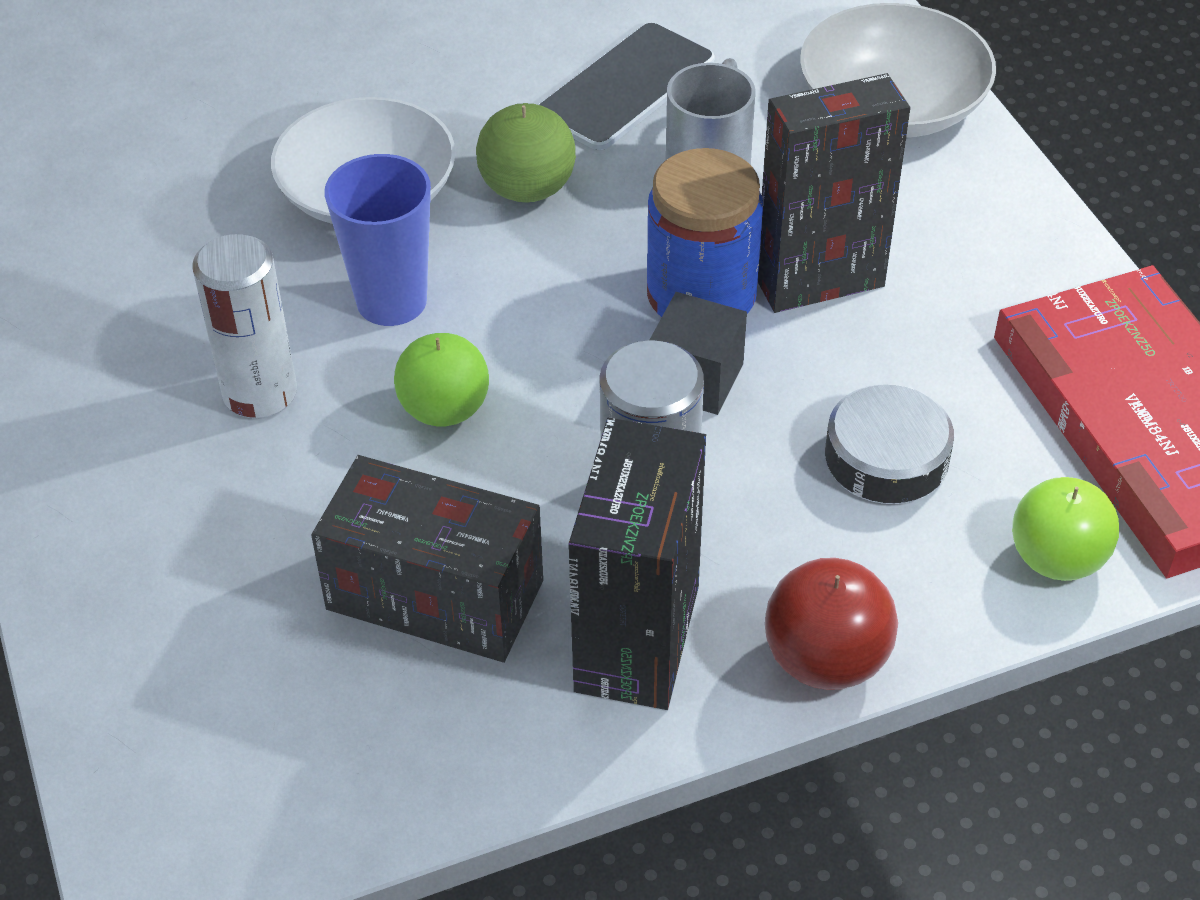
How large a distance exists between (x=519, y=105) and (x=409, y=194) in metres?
0.14

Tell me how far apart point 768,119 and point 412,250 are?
0.872 feet

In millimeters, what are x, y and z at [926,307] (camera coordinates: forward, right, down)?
(1428, 241, -105)

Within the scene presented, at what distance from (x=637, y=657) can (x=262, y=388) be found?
351 mm

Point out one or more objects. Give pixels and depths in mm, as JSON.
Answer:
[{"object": "box", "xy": [830, 190], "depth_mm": 1348}, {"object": "mug", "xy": [710, 99], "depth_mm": 1512}]

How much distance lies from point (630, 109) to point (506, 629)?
21.13 inches

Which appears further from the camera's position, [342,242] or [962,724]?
[962,724]

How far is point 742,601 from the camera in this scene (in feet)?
4.12

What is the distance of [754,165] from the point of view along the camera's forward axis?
60.39 inches

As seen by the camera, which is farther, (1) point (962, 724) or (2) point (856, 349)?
(1) point (962, 724)

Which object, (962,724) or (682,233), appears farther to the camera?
(962,724)

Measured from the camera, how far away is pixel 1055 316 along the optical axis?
4.522 ft

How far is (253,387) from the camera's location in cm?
133.3

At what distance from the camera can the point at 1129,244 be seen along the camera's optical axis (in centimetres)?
241.5

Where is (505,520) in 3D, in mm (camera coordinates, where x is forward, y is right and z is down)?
(1197, -59, 44)

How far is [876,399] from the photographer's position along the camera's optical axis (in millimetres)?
1321

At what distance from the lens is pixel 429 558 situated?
117.8 centimetres

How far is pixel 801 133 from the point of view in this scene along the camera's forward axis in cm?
129.9
